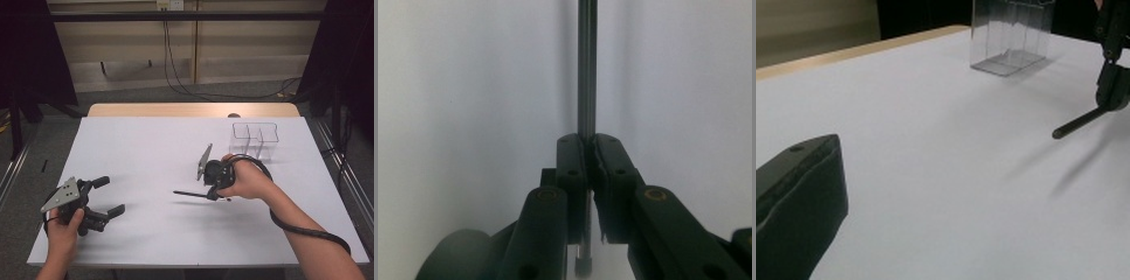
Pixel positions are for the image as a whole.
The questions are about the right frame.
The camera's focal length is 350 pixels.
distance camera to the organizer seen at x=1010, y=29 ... 16 in
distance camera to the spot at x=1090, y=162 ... 11 in
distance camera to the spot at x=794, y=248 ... 3 in
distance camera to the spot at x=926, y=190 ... 10 in
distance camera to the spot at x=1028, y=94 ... 16 in
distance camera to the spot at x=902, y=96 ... 15 in
